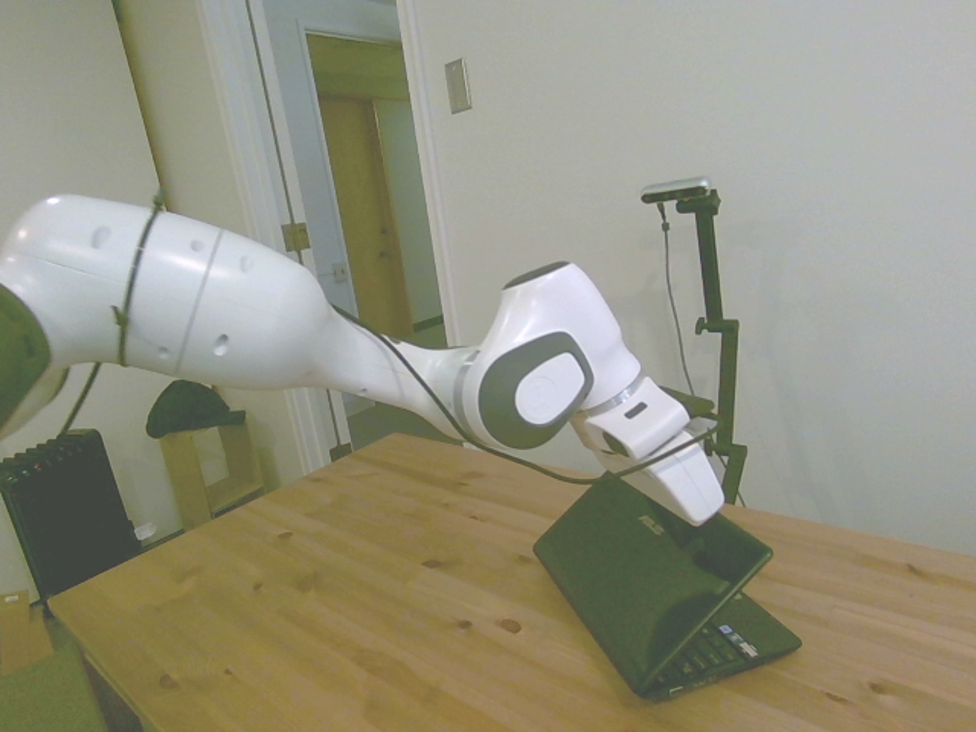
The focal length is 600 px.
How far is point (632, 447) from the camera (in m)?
0.51
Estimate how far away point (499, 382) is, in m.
0.48
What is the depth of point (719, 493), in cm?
51.2
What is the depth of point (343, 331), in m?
0.52
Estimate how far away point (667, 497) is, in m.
0.54
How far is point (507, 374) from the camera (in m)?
0.48
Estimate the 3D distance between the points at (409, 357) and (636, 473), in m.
0.25
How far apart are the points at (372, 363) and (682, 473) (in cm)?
28.8
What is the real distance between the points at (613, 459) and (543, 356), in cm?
19.9
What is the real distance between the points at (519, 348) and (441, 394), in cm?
9.9
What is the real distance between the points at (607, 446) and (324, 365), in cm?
26.0
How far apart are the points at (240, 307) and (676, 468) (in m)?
0.36
